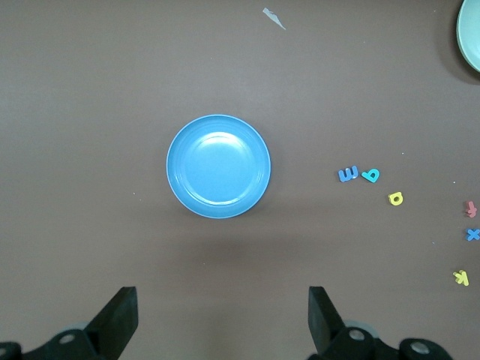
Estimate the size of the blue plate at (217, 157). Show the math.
Physical size ≈ 19.6 cm
Edges: (166, 166), (270, 166)
Apparent size = 270 - 166 = 104 px
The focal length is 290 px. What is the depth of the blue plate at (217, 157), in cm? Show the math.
Depth = focal length × physical size / apparent size = 290 × 19.6 / 104 = 54.7 cm
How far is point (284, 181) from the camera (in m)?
0.576
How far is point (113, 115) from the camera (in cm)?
56.2
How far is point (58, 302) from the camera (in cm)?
61.7
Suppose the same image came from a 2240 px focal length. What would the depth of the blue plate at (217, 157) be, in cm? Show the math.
Depth = focal length × physical size / apparent size = 2240 × 19.6 / 104 = 422.2 cm
